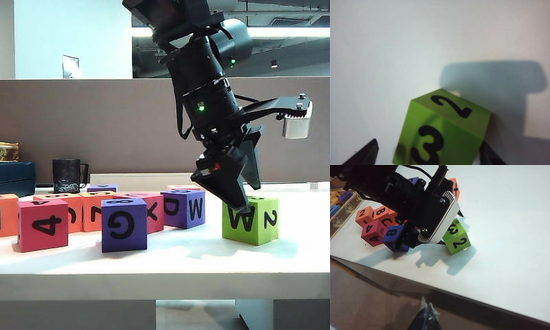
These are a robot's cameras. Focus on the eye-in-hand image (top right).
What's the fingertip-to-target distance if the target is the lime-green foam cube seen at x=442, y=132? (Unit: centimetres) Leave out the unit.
1.3
